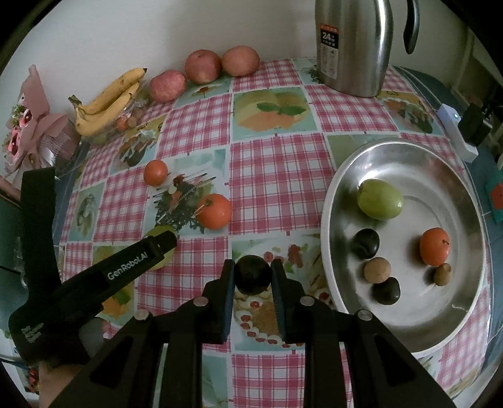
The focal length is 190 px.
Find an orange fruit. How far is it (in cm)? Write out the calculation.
Location: (215, 213)
Edge pixels: (211, 229), (216, 193)
Span in pixels = √((216 − 211)² + (229 − 193)²) = 36 px
Real span ≈ 3.5 cm
Depth = focal length × real span / span in pixels = 190 × 3.5 / 36 = 18.5 cm
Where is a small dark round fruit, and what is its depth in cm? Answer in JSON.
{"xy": [386, 292], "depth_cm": 13.2}
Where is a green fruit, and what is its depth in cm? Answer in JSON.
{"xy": [379, 200], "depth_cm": 14.7}
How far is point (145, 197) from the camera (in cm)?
24.3
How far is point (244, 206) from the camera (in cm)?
20.7
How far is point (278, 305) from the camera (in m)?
0.09
